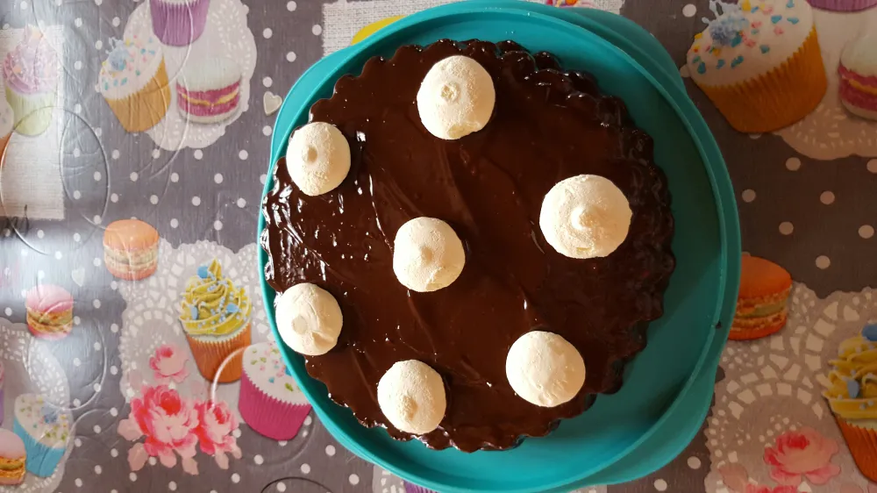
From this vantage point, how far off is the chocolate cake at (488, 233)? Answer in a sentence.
In camera coordinates, the chocolate cake at (488, 233) has a depth of 498 mm.
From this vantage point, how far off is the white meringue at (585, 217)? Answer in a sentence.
In camera coordinates, the white meringue at (585, 217) has a depth of 456 mm.
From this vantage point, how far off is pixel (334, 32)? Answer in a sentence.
In camera coordinates, pixel (334, 32) has a depth of 679 mm.
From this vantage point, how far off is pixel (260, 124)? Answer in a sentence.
In camera coordinates, pixel (260, 124) has a depth of 705 mm.
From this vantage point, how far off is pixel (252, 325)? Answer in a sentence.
In camera coordinates, pixel (252, 325) has a depth of 715 mm.
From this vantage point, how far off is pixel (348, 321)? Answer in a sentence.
In camera coordinates, pixel (348, 321) has a depth of 532 mm.
